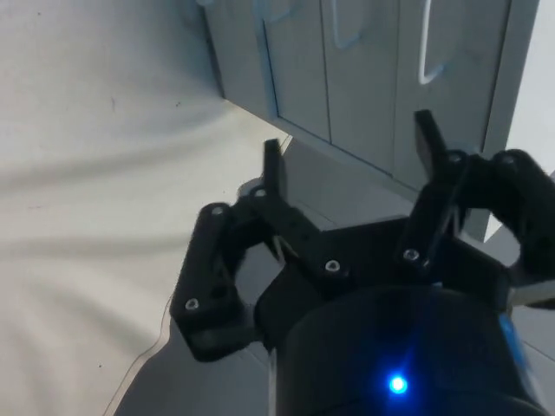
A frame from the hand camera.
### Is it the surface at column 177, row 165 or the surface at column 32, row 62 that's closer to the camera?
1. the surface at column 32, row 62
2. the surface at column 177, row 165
1

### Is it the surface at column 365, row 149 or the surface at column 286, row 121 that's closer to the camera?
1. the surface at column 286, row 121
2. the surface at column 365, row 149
2

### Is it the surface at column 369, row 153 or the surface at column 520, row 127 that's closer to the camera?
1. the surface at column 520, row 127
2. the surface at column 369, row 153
1

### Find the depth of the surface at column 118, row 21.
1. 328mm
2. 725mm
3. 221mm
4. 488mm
4

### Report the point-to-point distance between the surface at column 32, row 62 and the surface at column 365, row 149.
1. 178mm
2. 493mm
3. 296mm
3

